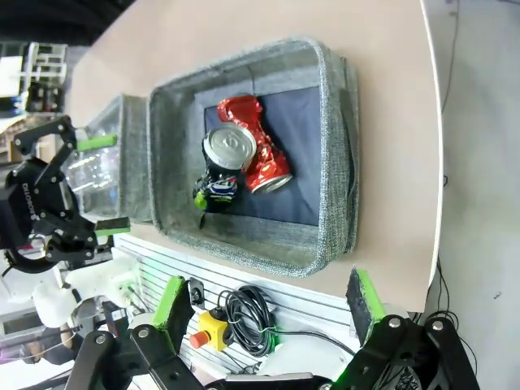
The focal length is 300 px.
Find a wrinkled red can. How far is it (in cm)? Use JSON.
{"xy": [268, 171], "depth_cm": 33.2}
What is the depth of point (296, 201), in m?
0.350
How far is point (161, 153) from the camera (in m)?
0.423
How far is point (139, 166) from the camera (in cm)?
45.0
